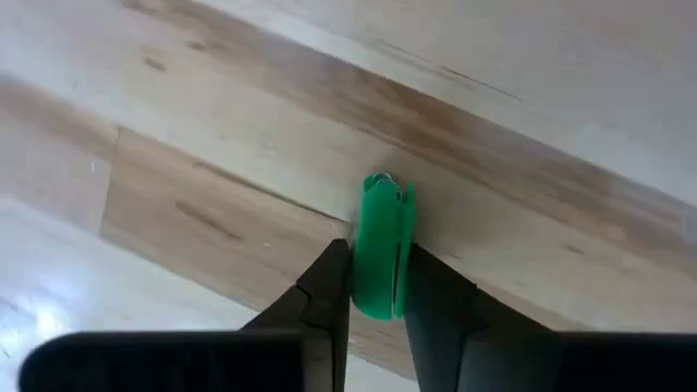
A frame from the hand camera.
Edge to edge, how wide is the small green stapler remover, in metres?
0.014
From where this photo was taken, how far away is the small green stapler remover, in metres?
0.089
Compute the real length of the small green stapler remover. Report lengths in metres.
0.037
